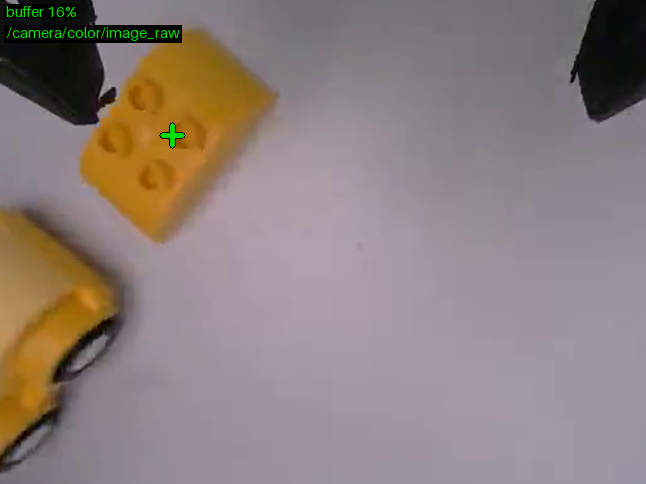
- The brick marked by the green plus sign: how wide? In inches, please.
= 1.5
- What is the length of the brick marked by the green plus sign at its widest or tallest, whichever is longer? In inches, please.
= 2.4
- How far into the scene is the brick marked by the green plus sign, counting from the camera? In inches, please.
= 5.7
